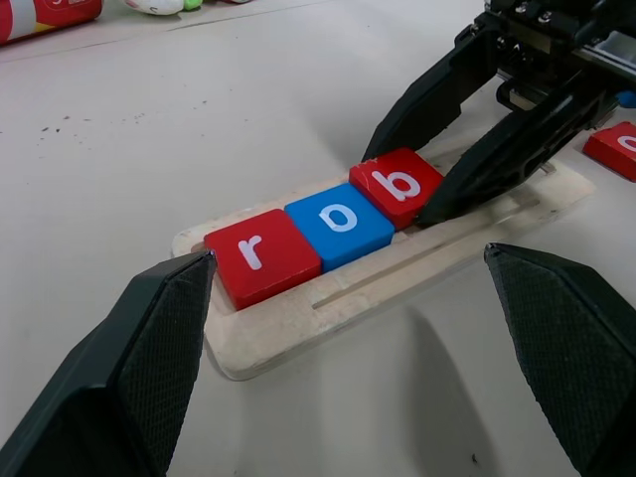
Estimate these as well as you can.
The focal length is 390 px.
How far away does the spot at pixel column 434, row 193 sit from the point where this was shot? About 14.5 centimetres from the camera.
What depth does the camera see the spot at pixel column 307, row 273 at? Estimated at 13.2 centimetres.
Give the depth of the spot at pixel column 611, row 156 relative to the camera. Depth: 18.8 centimetres.
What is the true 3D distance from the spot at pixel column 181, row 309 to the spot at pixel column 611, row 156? My estimate is 21.0 centimetres.
